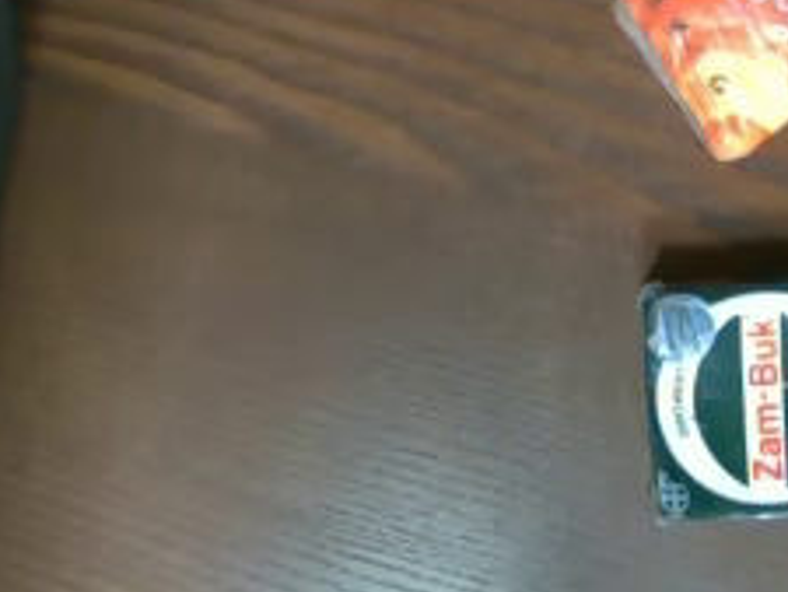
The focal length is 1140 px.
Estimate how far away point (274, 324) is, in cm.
34.0
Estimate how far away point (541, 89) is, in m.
0.318
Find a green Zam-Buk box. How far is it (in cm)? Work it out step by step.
Location: (768, 355)
Edges: (763, 290), (774, 517)
Apparent size = sqrt((774 - 763)**2 + (517 - 290)**2) = 227 px
True size ~ 5.9 cm
Depth = focal length * true size / apparent size = 1140 * 5.9 / 227 = 29.6 cm
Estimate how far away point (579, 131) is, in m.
0.317
